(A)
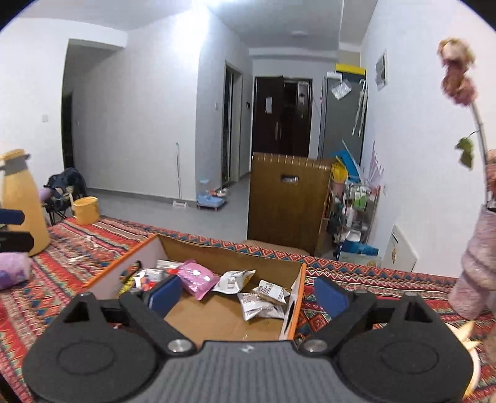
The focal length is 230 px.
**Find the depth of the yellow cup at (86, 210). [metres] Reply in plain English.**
Looking through the camera, the yellow cup at (86, 210) is about 0.65 m away.

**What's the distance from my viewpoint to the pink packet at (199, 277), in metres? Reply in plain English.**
From the look of it, the pink packet at (199, 277) is 0.43 m from the camera.

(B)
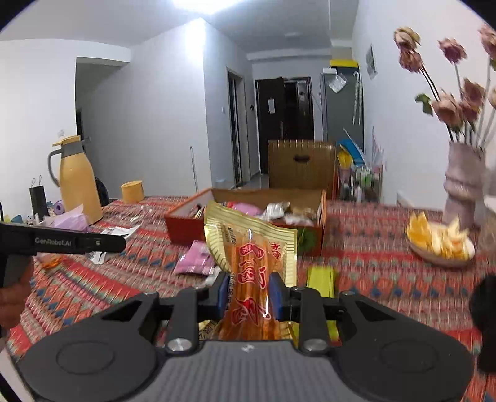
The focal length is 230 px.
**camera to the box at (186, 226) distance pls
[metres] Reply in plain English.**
The range from the camera to the box at (186, 226) is 0.46 m.

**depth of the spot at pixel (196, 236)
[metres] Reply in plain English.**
Relative to the camera, the spot at pixel (196, 236) sits at a depth of 0.46 m.

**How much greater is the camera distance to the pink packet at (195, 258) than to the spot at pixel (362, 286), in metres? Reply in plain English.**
From the viewpoint, the pink packet at (195, 258) is farther than the spot at pixel (362, 286) by approximately 0.08 m.

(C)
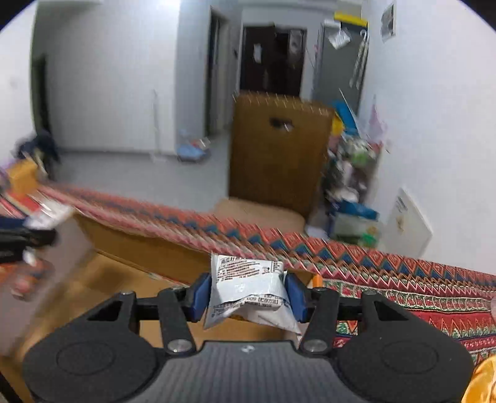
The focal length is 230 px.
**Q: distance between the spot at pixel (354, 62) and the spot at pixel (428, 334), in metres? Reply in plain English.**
Taking depth into account, the spot at pixel (354, 62) and the spot at pixel (428, 334) are 2.77 m apart.

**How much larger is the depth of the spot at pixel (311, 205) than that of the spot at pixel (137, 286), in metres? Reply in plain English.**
With the spot at pixel (137, 286) set to zero depth, the spot at pixel (311, 205) sits at 0.66 m.

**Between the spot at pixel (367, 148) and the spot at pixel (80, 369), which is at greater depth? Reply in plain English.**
From the camera's viewpoint, the farther of the spot at pixel (367, 148) and the spot at pixel (80, 369) is the spot at pixel (367, 148).

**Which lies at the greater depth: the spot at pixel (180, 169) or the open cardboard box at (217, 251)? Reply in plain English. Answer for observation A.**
Given the spot at pixel (180, 169) and the open cardboard box at (217, 251), the farther one from the lens is the spot at pixel (180, 169).

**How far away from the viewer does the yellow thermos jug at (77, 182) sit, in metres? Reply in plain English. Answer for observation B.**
Relative to the camera, the yellow thermos jug at (77, 182) sits at a depth of 0.59 m.

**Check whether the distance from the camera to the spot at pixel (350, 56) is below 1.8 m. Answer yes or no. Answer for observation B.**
no

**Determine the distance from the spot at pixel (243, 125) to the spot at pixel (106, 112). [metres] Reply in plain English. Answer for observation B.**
As the crow flies, the spot at pixel (243, 125) to the spot at pixel (106, 112) is 2.53 m.

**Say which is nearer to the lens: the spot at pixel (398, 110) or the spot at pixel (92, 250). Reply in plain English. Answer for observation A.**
Of the spot at pixel (398, 110) and the spot at pixel (92, 250), the one in front from the camera's view is the spot at pixel (92, 250).

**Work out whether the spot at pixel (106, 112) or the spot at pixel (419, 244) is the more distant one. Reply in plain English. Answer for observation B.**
Between the spot at pixel (419, 244) and the spot at pixel (106, 112), the one that lies farther from the camera is the spot at pixel (106, 112).

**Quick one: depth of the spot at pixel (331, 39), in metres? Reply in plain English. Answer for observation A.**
The range from the camera to the spot at pixel (331, 39) is 2.69 m.

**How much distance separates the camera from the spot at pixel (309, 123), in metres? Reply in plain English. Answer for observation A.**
The spot at pixel (309, 123) is at a depth of 4.11 m.

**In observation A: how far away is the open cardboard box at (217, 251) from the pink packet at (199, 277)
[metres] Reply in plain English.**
The vector from the pink packet at (199, 277) to the open cardboard box at (217, 251) has a length of 0.06 m.

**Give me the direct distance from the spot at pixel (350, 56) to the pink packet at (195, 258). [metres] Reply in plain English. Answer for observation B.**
The direct distance between the spot at pixel (350, 56) and the pink packet at (195, 258) works out to 3.87 m.

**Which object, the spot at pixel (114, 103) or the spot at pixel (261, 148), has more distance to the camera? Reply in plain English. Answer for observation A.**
Measured from the camera, the farther of the spot at pixel (114, 103) and the spot at pixel (261, 148) is the spot at pixel (261, 148).

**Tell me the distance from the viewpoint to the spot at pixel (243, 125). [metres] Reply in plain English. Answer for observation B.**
From the look of it, the spot at pixel (243, 125) is 4.03 m from the camera.

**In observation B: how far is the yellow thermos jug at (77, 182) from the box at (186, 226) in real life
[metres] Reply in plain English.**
A string stretched from the box at (186, 226) to the yellow thermos jug at (77, 182) would measure 0.47 m.

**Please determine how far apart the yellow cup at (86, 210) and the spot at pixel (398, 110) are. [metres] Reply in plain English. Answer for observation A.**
A string stretched from the yellow cup at (86, 210) to the spot at pixel (398, 110) would measure 1.85 m.

